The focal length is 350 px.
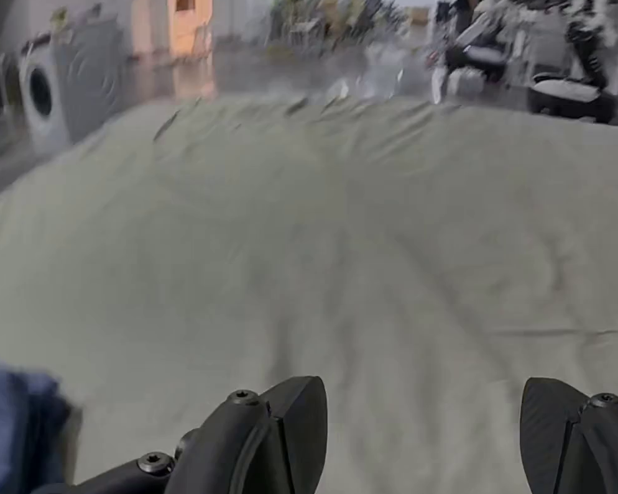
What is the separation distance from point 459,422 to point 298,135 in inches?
22.34

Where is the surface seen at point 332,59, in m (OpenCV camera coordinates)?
(0.189, -2.545, 4.453)

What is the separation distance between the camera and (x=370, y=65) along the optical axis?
163.34 inches

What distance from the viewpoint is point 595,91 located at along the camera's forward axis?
6.055 ft

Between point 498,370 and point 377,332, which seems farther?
point 377,332

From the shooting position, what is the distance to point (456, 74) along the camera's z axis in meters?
2.82

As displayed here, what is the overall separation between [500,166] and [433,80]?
3.54m

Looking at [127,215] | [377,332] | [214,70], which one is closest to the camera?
[377,332]

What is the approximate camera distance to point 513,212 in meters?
0.41

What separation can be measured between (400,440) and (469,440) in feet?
0.16

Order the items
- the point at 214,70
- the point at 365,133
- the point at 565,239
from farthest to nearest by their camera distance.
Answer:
the point at 214,70 > the point at 365,133 > the point at 565,239

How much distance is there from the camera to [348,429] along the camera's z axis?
0.23m

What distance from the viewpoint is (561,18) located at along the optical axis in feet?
5.55

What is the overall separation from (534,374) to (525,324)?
5.5cm

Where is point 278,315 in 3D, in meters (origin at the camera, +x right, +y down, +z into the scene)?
(-0.028, 0.060, 0.316)

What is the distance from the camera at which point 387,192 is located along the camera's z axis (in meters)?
0.47

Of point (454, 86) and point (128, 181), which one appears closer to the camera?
point (128, 181)

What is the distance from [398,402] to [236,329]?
149 millimetres

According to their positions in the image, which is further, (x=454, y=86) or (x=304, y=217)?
(x=454, y=86)

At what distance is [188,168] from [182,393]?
40.1 cm

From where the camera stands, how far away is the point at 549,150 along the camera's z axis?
59.2 cm

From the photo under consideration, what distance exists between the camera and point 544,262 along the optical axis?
0.33m

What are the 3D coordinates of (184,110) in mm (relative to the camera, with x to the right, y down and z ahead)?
(-338, -335, 857)
